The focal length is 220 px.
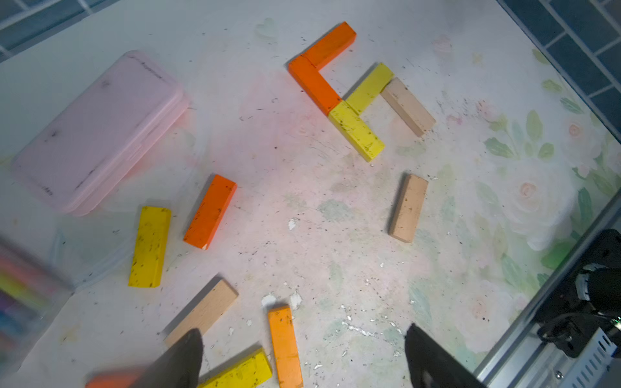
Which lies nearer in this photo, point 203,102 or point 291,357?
point 291,357

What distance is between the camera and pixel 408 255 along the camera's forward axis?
31.1 centimetres

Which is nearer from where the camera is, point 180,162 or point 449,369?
point 449,369

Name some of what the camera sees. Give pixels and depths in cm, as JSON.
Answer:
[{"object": "pink case", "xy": [97, 130], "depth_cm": 25.5}]

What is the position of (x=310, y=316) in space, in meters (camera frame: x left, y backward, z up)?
(-0.008, -0.282, -0.132)

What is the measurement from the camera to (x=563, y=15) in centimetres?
39.6

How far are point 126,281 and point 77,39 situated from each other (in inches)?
12.40

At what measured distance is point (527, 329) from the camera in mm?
317

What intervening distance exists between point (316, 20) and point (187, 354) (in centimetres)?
42.7

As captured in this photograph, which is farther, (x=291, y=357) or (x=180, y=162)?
(x=180, y=162)

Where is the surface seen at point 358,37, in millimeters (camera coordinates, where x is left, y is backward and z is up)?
(-89, -352, 257)

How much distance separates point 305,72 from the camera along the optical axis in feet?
1.035

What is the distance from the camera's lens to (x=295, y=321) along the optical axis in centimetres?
27.9

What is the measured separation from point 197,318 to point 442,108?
45.2 centimetres

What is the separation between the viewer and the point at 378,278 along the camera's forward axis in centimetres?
30.0

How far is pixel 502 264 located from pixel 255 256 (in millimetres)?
365

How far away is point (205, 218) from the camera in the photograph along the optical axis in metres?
0.271

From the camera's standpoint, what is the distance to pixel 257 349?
269 millimetres
